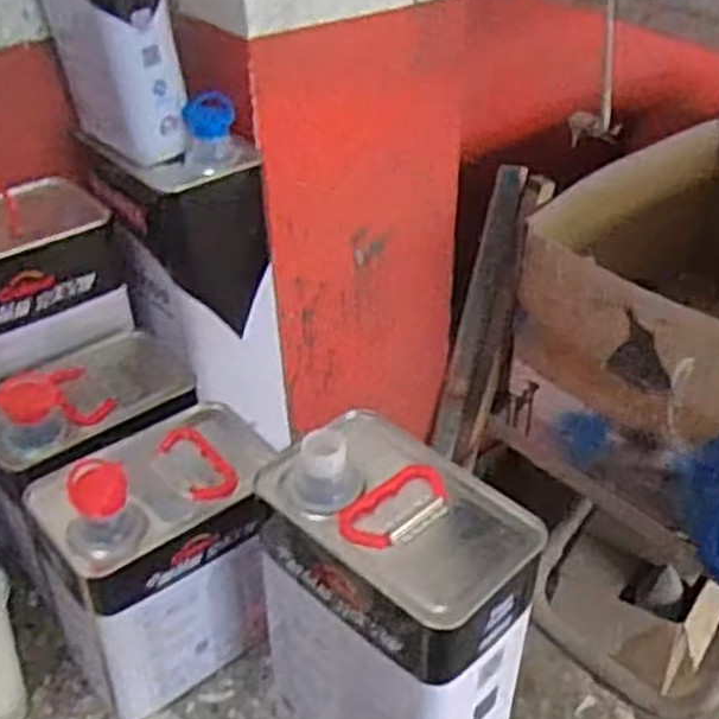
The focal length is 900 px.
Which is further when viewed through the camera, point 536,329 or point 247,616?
point 536,329

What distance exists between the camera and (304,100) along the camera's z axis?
2.750 ft

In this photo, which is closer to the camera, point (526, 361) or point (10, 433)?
point (10, 433)

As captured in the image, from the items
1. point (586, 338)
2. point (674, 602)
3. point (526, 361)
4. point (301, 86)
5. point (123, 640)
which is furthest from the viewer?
point (674, 602)

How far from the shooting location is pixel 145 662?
675 mm

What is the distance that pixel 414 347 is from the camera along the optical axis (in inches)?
42.81

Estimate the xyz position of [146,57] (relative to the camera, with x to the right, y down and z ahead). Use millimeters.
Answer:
(-162, -232, 713)

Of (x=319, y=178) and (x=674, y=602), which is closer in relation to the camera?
(x=319, y=178)

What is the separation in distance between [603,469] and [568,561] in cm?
32.7

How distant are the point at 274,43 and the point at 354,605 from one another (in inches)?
19.22

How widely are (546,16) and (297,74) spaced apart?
0.317 m

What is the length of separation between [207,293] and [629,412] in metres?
0.480

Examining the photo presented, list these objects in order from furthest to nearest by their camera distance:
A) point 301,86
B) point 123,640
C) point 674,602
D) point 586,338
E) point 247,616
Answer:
1. point 674,602
2. point 586,338
3. point 301,86
4. point 247,616
5. point 123,640

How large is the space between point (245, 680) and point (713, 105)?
45.53 inches

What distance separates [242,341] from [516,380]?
0.422m

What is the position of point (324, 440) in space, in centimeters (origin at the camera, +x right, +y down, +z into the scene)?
(-2.1, 5.0, 55.0)

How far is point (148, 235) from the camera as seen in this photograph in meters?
0.767

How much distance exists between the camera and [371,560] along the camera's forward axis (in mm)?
520

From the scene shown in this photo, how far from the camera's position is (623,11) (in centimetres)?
78.1

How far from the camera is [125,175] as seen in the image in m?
0.742

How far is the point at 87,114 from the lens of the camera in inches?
31.53

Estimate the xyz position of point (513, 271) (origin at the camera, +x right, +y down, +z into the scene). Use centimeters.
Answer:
(18.3, -10.5, 106.5)

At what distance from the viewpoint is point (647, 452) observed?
3.253 feet
